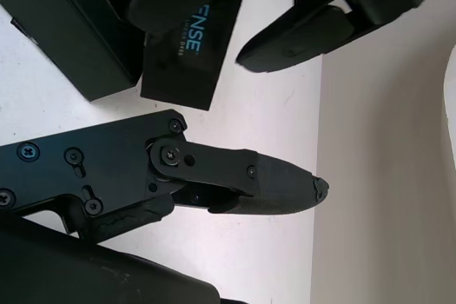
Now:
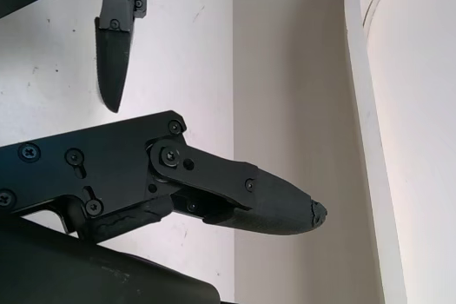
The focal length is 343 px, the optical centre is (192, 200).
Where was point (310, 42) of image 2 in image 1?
[399, 123]
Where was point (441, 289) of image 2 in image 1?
out of view
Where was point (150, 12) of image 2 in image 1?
[246, 93]
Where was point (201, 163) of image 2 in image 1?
on the gripper
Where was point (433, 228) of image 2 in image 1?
out of view
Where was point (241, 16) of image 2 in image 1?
[322, 96]
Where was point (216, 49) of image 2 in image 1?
[302, 129]
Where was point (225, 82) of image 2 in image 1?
[308, 161]
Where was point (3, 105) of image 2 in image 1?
hidden
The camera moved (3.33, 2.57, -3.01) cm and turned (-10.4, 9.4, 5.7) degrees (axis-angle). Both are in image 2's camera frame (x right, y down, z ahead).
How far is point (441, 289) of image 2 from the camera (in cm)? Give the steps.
In image 1: out of view, so can't triangulate
Depth by eye ~ 63.0 cm
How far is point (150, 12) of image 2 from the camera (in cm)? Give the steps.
In image 1: (246, 93)
Lens distortion: small
Corrected for the turn = (246, 93) rotated by (10.4, -9.4, -5.7) degrees = (176, 19)
Parallax in x = 176 - 150 = 26 px
Pixels from centre = 176 - 192 = -16 px
Depth = (focal length * move right - pixels from centre * move ahead) / parallax = (343 * 3.33 - (-16) * (-3.01)) / 26 = (1142.19 - 48.16) / 26 = 1094.03 / 26 = 42.1 cm
